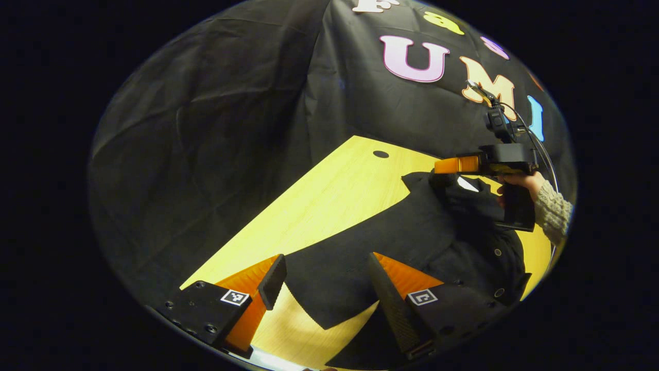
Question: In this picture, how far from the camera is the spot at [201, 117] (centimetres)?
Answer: 28.8 cm

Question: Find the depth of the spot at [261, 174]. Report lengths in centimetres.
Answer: 61.7 cm

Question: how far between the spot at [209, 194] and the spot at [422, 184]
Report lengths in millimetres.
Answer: 593 mm

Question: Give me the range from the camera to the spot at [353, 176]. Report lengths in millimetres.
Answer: 382 mm

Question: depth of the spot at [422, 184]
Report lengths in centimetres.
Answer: 33.3 cm

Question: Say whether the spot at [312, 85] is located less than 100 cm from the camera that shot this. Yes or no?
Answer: yes

